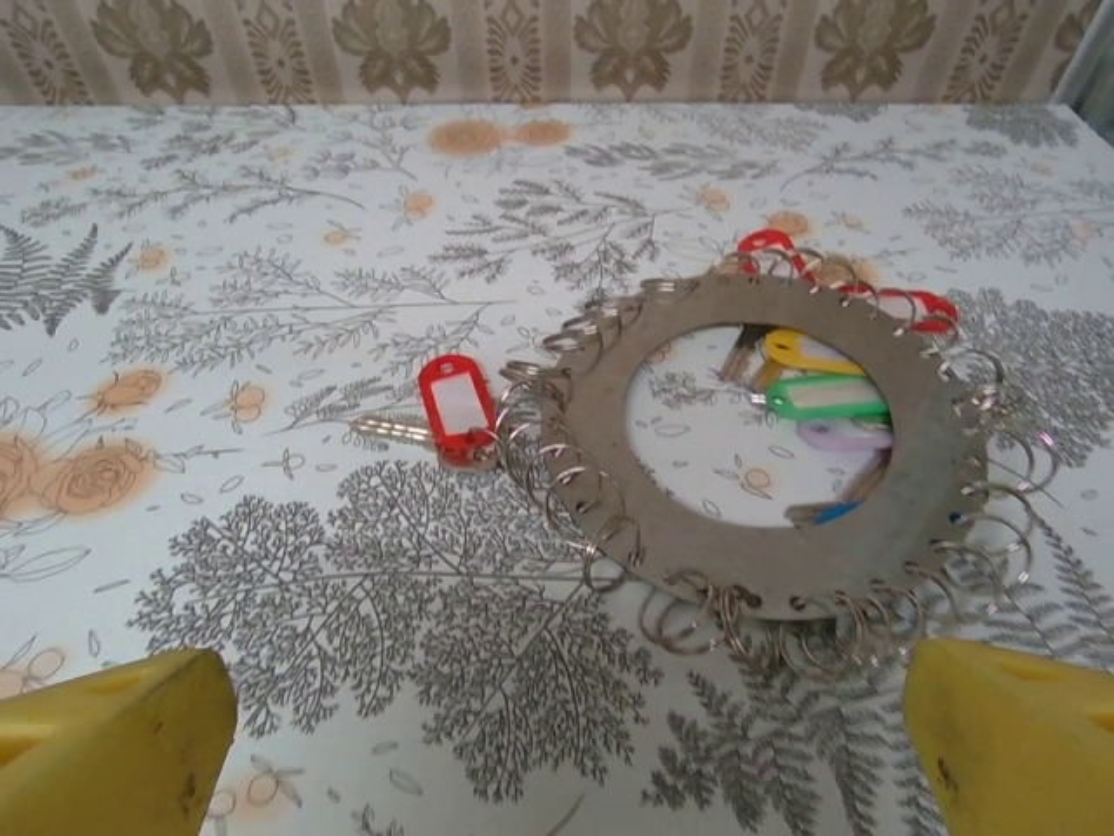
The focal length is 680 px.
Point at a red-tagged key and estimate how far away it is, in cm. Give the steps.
Location: (458, 401)
Edges: (426, 414), (490, 397)
Apparent size = √((490 − 426)² + (414 − 397)²) = 66 px
Actual size ≈ 2.3 cm
Distance = focal length × actual size ÷ apparent size = 680 × 2.3 ÷ 66 = 23.7 cm
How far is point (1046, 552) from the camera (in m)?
0.198
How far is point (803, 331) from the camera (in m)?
0.251
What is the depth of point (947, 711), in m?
0.084
